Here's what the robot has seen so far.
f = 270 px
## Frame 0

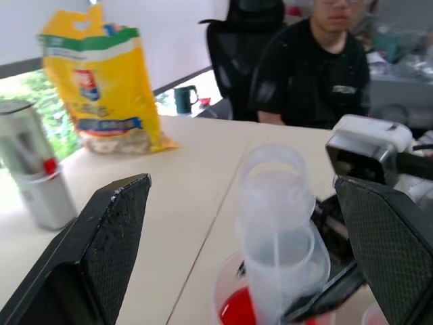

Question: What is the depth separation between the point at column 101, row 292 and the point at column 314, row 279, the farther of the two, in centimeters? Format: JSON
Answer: {"estimate_cm": 7.3}

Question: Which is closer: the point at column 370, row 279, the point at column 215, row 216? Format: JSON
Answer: {"estimate": "point at column 370, row 279"}

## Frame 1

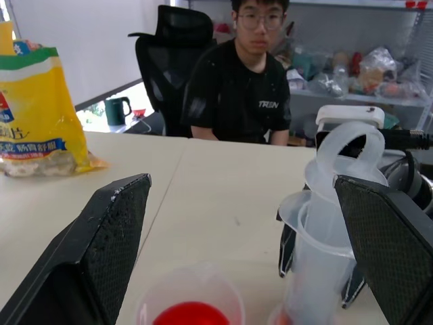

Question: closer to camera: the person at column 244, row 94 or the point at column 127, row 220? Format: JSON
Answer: {"estimate": "point at column 127, row 220"}

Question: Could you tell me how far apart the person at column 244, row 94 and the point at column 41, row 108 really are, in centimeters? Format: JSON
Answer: {"estimate_cm": 67.7}

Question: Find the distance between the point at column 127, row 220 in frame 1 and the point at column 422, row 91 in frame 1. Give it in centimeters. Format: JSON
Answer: {"estimate_cm": 182.7}

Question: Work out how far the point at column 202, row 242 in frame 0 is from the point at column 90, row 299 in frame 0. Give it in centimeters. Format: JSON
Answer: {"estimate_cm": 32.6}

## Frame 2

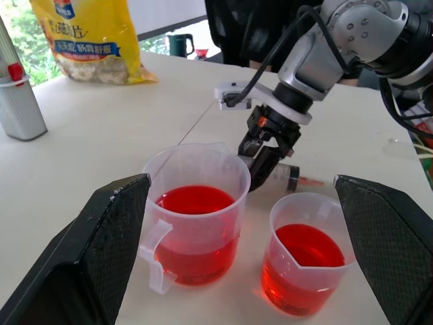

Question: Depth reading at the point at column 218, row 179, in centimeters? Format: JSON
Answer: {"estimate_cm": 26.8}

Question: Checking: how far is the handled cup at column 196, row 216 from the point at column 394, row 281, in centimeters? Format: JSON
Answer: {"estimate_cm": 13.6}

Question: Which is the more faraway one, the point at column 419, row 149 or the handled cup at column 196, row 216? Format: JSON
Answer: {"estimate": "point at column 419, row 149"}

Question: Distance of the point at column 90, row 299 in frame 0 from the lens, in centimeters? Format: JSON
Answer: {"estimate_cm": 6.0}

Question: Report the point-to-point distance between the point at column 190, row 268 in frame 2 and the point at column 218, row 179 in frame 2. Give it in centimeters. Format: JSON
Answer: {"estimate_cm": 8.7}

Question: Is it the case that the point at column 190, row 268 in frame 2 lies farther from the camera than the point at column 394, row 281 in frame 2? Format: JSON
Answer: {"estimate": true}

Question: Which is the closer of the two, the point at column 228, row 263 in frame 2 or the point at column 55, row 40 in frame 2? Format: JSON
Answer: {"estimate": "point at column 228, row 263 in frame 2"}

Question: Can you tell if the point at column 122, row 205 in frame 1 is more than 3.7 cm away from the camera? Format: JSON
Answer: {"estimate": true}

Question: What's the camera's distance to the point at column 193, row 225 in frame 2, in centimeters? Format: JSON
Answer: {"estimate_cm": 19.5}

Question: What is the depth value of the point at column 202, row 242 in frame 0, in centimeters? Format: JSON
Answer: {"estimate_cm": 37.6}

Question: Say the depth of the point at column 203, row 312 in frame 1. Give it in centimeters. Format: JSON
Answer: {"estimate_cm": 26.5}

